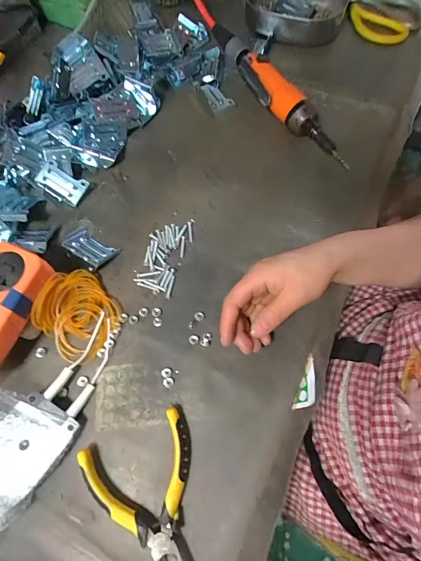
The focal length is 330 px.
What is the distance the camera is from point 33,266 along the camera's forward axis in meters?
0.319

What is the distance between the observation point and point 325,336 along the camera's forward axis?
14.03 inches

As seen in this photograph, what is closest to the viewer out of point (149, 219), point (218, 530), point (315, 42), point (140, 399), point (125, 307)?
point (218, 530)

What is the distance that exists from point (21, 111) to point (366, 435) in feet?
1.975

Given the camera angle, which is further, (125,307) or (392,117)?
(392,117)

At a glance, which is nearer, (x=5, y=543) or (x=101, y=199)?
(x=5, y=543)

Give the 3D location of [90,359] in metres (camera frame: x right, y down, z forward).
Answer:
(-0.126, 0.083, 0.348)

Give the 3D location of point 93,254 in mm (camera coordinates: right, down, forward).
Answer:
(-138, -31, 388)

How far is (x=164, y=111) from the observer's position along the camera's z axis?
0.484 meters

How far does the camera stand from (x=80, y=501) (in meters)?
0.297

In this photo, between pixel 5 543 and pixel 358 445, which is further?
pixel 358 445

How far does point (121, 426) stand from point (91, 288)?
14.9cm

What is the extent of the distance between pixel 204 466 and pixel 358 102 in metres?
0.496

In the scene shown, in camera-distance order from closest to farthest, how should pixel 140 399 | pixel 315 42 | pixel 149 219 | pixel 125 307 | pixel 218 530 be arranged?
pixel 218 530, pixel 140 399, pixel 125 307, pixel 149 219, pixel 315 42

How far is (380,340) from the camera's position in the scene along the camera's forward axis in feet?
1.248

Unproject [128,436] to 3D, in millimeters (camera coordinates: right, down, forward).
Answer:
(-79, 151, 318)

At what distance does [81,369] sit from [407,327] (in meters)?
0.314

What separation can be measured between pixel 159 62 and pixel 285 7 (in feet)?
0.718

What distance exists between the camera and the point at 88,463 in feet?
0.981

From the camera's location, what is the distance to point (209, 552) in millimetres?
280

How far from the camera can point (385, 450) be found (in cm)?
29.7

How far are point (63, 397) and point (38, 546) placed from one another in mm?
124

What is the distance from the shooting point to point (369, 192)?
404 millimetres
